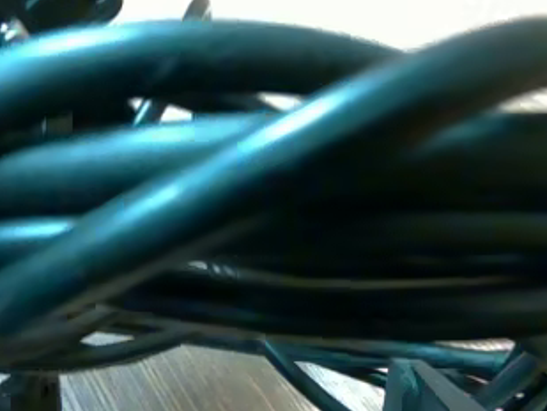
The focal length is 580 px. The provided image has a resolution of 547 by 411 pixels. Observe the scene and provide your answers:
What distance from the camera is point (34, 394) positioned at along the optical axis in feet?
0.266

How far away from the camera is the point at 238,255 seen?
0.052 meters

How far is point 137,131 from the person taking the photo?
47 millimetres

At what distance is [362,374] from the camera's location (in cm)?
21.6

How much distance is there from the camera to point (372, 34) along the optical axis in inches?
13.38

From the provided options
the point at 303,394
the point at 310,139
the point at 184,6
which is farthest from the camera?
the point at 184,6

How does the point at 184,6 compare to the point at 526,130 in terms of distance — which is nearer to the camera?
the point at 526,130

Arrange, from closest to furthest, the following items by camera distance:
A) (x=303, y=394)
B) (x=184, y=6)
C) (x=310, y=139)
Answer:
1. (x=310, y=139)
2. (x=303, y=394)
3. (x=184, y=6)

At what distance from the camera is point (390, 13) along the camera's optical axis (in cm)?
35.1

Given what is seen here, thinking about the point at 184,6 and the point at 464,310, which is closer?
the point at 464,310

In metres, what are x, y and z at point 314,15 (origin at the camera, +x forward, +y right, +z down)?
(0.359, 0.025, -0.120)

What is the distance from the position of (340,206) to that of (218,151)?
0.041ft

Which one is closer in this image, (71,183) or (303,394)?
(71,183)

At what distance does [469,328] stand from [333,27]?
0.314 metres

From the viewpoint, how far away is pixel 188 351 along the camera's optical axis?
23.3 cm

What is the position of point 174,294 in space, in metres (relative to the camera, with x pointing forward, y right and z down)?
(0.056, -0.010, 0.009)

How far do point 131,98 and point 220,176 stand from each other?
0.011m

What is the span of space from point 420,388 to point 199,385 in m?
0.152

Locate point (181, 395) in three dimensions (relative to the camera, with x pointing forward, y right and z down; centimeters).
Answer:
(22.3, -3.6, 7.3)

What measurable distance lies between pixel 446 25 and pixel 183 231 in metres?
0.330

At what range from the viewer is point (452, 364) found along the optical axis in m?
0.128

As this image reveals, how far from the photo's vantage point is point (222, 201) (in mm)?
44
